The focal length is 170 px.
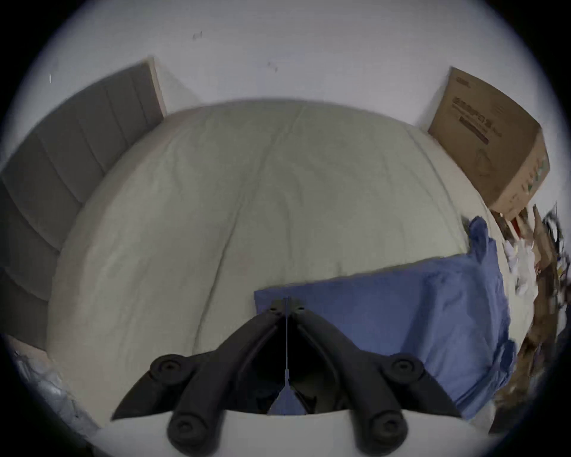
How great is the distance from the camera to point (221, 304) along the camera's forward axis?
173 millimetres

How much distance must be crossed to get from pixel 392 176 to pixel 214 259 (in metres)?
0.39

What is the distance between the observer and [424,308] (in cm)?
17.3

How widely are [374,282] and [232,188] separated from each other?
0.26 meters

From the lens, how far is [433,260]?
0.21m

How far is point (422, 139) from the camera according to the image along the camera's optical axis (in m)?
0.54

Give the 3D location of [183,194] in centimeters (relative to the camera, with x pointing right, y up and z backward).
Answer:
(-18.2, 6.2, -26.4)

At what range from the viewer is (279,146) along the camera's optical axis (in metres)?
0.36

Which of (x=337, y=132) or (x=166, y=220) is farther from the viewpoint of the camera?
(x=337, y=132)

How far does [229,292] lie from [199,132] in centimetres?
46.8

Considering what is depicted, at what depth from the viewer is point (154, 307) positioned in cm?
15.9

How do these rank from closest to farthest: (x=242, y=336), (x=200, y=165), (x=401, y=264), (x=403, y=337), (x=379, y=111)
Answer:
1. (x=242, y=336)
2. (x=403, y=337)
3. (x=401, y=264)
4. (x=200, y=165)
5. (x=379, y=111)

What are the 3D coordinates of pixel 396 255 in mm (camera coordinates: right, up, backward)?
(167, -40, -219)

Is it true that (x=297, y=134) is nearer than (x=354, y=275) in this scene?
No

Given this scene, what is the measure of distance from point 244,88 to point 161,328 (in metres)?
0.91

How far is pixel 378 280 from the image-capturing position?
0.20m

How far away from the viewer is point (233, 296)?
18.0 centimetres

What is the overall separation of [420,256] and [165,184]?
1.600ft

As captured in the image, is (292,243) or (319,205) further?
(319,205)

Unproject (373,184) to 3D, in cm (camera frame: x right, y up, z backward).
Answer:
(17.4, 8.9, -30.2)

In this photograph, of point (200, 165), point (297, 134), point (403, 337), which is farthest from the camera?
point (297, 134)

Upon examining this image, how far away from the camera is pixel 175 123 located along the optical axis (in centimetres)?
48.2

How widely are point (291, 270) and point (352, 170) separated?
248 millimetres
